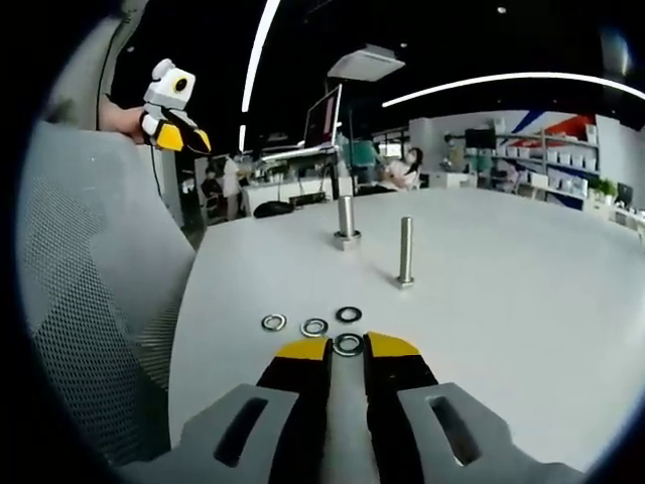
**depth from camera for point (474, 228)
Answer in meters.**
0.304 m.

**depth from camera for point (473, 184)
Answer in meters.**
3.305 m.

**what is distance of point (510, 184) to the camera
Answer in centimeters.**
321.8 cm.

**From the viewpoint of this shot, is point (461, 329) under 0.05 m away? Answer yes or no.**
No.

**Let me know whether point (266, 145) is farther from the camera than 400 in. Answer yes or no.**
No.

